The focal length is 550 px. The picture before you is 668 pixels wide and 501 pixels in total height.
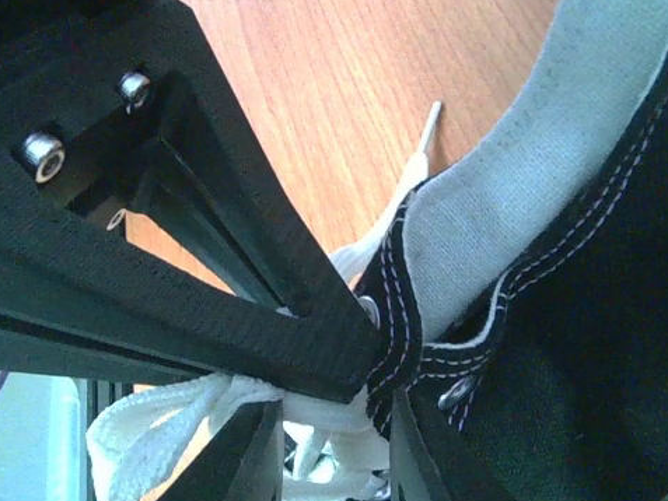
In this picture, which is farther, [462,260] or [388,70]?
[388,70]

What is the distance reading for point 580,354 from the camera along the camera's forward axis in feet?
0.35

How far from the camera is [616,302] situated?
0.10m

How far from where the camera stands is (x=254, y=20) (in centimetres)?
28.7

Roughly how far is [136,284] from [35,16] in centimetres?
4.4

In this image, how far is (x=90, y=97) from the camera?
0.08m

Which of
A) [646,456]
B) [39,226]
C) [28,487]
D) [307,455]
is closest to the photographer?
[39,226]

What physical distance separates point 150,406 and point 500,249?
0.07 metres

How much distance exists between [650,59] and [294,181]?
166mm

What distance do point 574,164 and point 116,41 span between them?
83mm

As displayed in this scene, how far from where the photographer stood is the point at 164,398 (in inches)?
3.53

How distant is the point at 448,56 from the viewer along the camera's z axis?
7.07 inches

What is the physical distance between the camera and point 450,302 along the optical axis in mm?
111

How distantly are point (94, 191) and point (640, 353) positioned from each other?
10.5 centimetres

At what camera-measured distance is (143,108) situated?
3.78 inches

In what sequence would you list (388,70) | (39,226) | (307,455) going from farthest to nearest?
1. (388,70)
2. (307,455)
3. (39,226)

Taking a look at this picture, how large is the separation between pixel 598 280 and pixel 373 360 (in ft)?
0.15

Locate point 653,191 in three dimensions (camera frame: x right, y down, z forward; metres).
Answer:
(0.055, -0.010, 0.094)

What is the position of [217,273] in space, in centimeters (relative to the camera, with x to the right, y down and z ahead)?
(-2.5, 0.5, 11.6)

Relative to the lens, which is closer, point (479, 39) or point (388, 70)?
point (479, 39)

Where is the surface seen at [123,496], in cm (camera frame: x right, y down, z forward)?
(-3.4, 3.9, 8.9)

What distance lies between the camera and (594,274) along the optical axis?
0.10 metres

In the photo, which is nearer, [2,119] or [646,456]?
[2,119]
